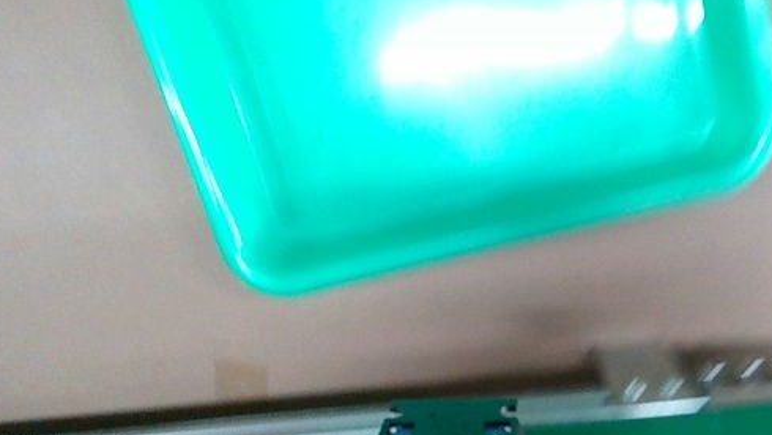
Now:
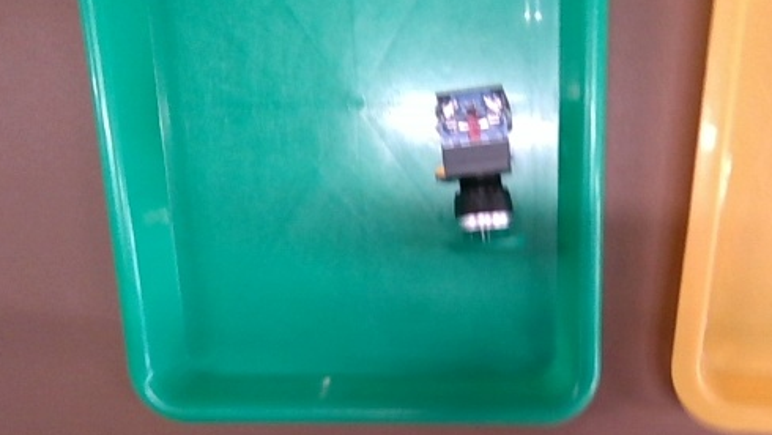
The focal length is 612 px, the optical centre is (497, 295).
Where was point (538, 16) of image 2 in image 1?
out of view
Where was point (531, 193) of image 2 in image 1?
out of view
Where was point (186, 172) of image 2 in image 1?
[224, 0]
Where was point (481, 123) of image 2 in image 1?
out of view
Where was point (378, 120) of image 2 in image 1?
out of view
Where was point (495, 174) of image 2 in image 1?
out of view
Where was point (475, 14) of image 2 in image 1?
out of view
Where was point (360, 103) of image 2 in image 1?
out of view
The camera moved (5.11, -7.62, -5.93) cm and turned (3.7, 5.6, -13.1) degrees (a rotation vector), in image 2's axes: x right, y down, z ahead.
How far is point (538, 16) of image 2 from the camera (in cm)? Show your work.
In image 1: out of view, so can't triangulate
Estimated depth ≈ 30.6 cm
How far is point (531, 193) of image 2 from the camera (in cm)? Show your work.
In image 1: out of view, so can't triangulate
Estimated depth ≈ 32.5 cm
